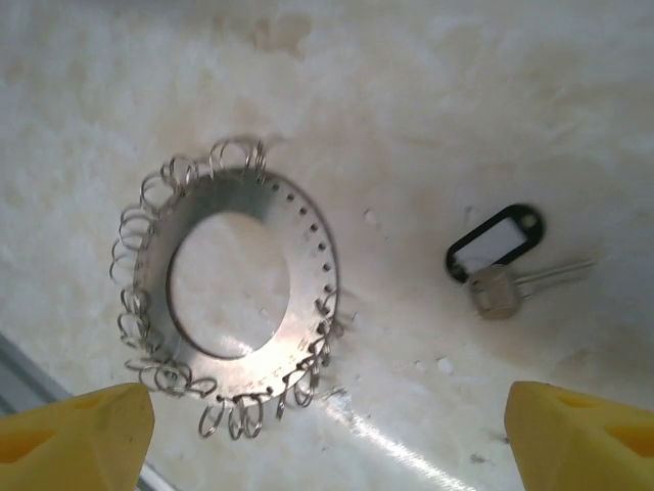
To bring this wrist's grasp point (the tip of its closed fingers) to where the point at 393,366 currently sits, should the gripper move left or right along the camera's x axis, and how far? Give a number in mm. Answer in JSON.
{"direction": "right", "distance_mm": 33}

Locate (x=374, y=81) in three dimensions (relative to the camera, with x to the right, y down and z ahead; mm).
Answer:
(26, -92, 219)

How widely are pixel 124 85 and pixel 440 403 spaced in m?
0.294

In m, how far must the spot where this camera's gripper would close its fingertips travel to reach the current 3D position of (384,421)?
0.122

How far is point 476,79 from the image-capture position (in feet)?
0.655

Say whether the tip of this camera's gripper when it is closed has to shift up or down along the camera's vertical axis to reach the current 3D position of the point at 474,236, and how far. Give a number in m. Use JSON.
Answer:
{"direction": "up", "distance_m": 0.042}

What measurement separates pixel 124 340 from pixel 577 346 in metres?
0.262

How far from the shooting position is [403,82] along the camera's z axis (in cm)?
21.3

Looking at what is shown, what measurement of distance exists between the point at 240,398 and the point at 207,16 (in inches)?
9.65

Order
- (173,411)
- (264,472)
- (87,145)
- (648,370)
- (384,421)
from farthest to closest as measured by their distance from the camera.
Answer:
(87,145) → (173,411) → (264,472) → (384,421) → (648,370)

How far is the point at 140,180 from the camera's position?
0.273 m

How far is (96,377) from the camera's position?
0.271 metres

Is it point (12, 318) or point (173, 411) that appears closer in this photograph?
point (173, 411)

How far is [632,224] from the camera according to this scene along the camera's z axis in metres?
0.171

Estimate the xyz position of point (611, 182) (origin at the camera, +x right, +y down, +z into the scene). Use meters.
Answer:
(0.125, -0.030, 0.175)

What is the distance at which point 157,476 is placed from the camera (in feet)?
0.807

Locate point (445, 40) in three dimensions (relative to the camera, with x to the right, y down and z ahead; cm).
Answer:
(6.1, -10.9, 20.7)

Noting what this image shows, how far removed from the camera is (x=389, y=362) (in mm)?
202

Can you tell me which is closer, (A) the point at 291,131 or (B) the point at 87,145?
(A) the point at 291,131

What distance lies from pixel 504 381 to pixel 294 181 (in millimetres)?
149

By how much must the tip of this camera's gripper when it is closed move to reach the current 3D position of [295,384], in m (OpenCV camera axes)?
(-0.018, 0.038, 0.125)

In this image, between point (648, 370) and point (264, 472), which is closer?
point (648, 370)

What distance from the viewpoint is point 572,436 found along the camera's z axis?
69 millimetres

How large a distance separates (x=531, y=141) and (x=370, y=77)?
0.298 ft

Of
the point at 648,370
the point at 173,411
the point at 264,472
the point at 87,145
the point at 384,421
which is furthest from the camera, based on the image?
the point at 87,145

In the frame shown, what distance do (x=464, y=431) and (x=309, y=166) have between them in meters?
0.157

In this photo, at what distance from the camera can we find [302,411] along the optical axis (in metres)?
0.216
